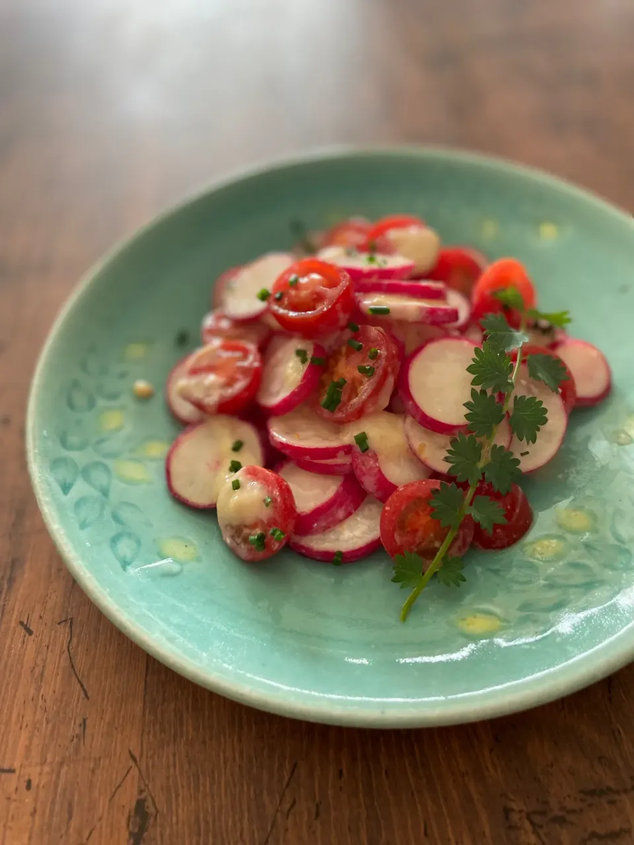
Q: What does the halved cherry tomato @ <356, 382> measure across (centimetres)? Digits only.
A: 1.9
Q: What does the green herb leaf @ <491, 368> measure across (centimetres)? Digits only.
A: 1.3
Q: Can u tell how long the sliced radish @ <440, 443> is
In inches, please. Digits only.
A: 1.0
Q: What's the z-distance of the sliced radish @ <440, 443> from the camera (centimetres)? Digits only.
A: 24.6
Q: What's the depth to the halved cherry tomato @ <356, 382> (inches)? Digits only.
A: 9.9
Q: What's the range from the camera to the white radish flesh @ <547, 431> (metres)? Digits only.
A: 0.249
